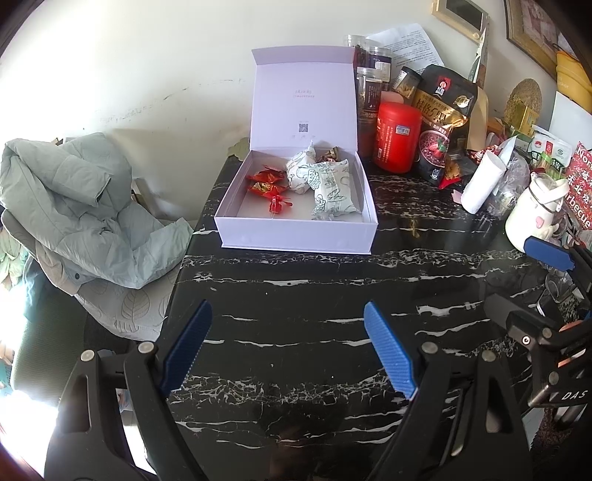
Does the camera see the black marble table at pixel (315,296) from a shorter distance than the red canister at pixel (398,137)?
yes
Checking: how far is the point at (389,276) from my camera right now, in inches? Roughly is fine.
11 inches
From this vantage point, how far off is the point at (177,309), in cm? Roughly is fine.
27 centimeters
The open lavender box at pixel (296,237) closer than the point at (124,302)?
yes
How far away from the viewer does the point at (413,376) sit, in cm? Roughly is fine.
6 centimeters
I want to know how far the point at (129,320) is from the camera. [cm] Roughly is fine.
52 centimeters
